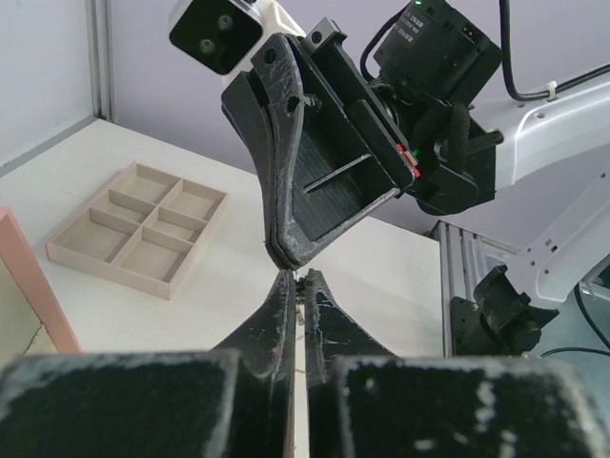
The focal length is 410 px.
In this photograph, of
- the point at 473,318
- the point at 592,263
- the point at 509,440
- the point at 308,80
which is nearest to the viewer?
the point at 509,440

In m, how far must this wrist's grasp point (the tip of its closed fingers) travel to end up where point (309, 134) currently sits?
0.082

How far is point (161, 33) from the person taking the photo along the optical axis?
0.731 meters

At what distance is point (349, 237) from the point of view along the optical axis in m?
0.722

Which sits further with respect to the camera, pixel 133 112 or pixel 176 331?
pixel 133 112

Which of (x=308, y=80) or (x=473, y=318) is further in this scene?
(x=473, y=318)

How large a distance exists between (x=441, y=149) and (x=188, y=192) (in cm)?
48.6

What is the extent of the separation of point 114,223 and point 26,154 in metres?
0.231

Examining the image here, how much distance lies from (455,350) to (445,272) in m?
0.172

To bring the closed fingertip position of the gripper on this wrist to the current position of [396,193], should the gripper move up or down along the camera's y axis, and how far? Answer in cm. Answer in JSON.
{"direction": "up", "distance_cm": 3.6}

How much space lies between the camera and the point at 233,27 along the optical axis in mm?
230

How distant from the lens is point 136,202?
0.616 meters

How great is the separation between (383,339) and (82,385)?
1.864 feet

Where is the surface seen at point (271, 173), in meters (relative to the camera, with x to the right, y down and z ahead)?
(-0.015, -0.024, 0.178)

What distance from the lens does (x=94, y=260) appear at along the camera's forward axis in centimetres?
51.1

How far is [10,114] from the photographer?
0.626m

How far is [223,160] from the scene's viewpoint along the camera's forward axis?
0.853m

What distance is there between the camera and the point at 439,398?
0.031 m

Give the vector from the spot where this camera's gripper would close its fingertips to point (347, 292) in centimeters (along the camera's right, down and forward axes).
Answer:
(6.5, 7.7, 46.9)

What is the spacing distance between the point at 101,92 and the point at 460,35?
2.501ft

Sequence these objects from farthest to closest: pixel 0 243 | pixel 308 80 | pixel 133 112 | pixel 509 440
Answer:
pixel 133 112 > pixel 0 243 > pixel 308 80 > pixel 509 440

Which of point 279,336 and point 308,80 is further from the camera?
point 308,80

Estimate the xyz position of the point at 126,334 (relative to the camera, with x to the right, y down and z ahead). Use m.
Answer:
(-0.208, 0.122, 0.474)

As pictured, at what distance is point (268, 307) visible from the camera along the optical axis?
107 mm

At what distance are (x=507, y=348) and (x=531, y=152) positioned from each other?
0.304m

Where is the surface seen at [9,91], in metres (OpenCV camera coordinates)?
(-0.443, -0.206, 0.609)

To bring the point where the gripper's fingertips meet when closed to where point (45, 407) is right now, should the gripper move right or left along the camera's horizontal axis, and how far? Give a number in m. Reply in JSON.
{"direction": "left", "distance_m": 0.019}
